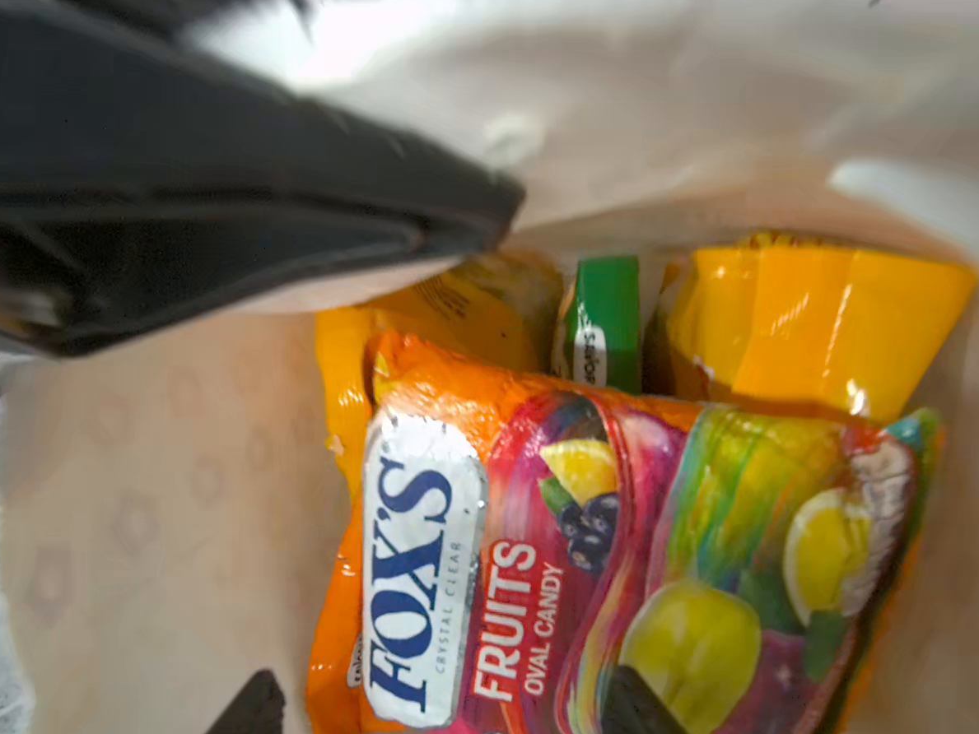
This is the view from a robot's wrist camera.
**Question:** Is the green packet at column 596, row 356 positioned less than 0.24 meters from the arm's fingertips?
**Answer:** Yes

